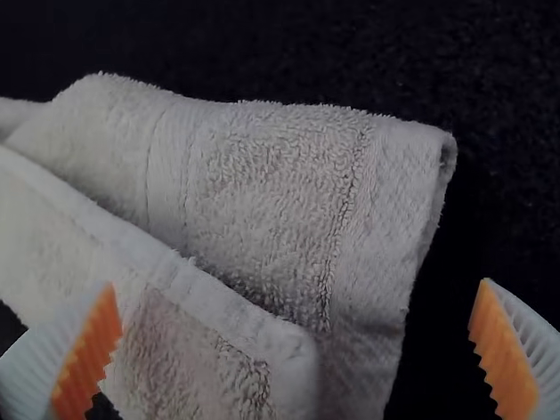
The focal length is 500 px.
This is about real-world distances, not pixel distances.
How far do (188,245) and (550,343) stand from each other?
9.8 cm

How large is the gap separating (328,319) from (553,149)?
72mm

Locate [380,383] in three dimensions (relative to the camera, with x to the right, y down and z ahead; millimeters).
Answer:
(24, 42, 110)

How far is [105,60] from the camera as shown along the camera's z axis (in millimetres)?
202

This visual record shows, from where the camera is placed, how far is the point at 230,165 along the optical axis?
5.10 inches

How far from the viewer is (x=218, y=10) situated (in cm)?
16.9

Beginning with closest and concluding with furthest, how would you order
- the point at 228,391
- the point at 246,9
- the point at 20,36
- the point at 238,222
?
1. the point at 228,391
2. the point at 238,222
3. the point at 246,9
4. the point at 20,36

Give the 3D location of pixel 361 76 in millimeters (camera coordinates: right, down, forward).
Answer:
(23, -39, 136)

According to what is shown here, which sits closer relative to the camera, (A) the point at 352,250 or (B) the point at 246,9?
(A) the point at 352,250

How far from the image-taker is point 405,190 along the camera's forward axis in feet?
0.35

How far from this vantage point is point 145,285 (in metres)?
0.12

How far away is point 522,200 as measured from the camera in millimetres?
109

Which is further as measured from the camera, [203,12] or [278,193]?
[203,12]

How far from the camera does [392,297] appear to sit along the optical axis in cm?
10.5

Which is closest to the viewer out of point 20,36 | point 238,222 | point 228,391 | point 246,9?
point 228,391

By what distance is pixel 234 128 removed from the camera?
0.433ft

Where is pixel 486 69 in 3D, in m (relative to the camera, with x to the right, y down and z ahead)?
(0.055, -0.038, 0.117)

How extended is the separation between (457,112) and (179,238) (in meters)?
0.08

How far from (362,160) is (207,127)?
47 millimetres

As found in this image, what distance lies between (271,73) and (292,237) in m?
0.06

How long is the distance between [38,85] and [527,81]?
9.44 inches

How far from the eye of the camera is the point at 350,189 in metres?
0.11

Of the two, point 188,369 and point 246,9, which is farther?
point 246,9
